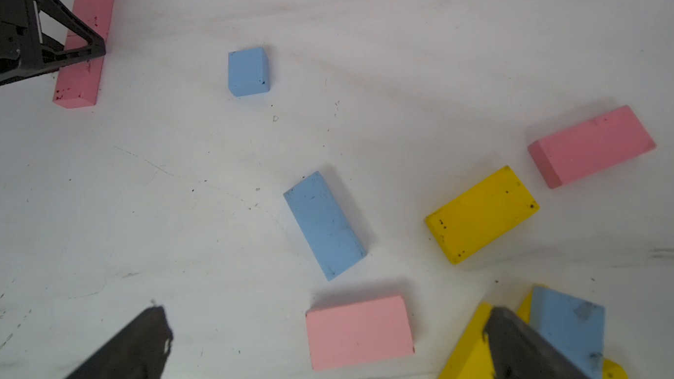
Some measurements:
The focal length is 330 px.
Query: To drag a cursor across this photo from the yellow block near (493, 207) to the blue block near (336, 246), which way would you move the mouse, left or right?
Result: left
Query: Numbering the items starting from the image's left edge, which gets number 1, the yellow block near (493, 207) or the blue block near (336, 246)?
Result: the blue block
